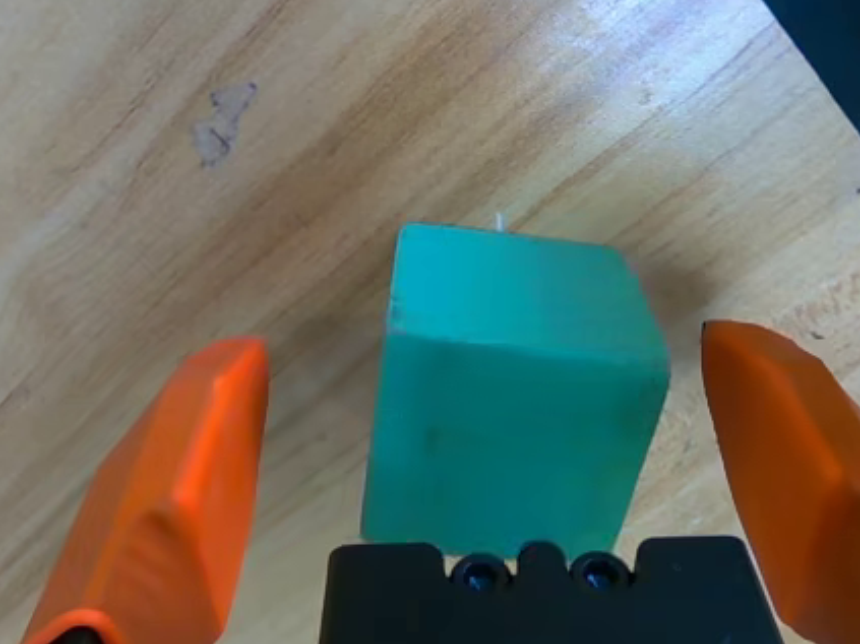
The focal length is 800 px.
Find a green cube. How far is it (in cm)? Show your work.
Pixel: (527, 358)
Edge pixels: (381, 380), (657, 416)
Size in the image = √((657 − 381)² + (416 − 380)²) = 278 px
Real size ≈ 3.9 cm
Depth = focal length × real size ÷ size in the image = 800 × 3.9 ÷ 278 = 11.2 cm
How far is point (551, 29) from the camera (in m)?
0.13
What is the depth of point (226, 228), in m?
0.15
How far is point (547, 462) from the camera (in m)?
0.12
